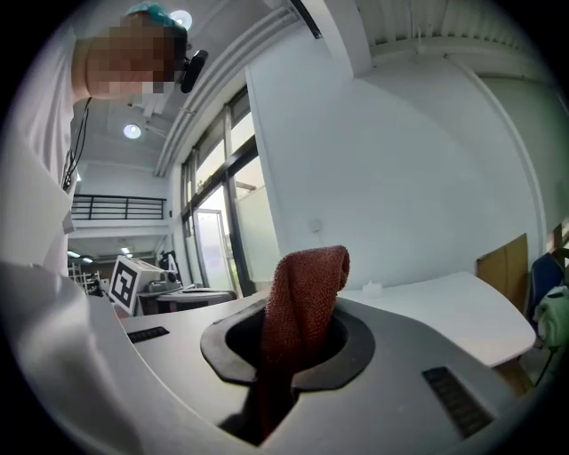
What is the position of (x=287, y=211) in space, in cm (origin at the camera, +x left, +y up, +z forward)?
(1.4, 12.8, 111.9)

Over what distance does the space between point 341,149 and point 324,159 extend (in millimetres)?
145

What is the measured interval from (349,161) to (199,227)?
3.233 metres

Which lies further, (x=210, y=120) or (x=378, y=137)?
(x=210, y=120)

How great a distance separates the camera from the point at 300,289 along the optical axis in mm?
74

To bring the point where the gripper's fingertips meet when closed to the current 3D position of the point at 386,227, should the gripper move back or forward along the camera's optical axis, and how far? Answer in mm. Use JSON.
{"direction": "forward", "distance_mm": 633}

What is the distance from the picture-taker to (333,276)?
76 mm

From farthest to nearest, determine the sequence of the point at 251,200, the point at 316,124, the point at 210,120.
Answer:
1. the point at 210,120
2. the point at 251,200
3. the point at 316,124

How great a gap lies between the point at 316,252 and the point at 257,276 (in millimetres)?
1872

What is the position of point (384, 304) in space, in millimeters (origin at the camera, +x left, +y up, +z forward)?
(-446, -362, 500)

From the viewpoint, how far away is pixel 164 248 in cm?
336.2

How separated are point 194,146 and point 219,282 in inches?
150.73

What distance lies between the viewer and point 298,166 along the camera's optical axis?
1063 mm

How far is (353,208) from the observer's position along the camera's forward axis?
84.9 cm

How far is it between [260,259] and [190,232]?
8.152 ft

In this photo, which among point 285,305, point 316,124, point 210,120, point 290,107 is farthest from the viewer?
point 210,120

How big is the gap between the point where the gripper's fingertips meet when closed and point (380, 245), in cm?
87.8

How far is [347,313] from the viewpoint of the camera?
71 millimetres

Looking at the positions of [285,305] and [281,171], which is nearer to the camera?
[285,305]

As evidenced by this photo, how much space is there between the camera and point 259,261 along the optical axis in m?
1.747

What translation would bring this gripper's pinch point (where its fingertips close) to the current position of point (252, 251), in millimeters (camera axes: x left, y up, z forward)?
(513, -281, 1715)

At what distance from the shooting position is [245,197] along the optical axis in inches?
74.64

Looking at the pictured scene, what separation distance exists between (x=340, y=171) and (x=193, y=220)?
320.4 cm

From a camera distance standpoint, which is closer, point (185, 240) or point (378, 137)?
point (378, 137)

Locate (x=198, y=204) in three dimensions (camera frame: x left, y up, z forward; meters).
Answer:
(2.067, 0.510, 2.708)

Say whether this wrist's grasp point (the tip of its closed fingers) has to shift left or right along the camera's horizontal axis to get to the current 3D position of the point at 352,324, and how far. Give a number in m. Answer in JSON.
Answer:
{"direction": "right", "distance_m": 0.041}

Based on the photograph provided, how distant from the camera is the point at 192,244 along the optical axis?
2905mm
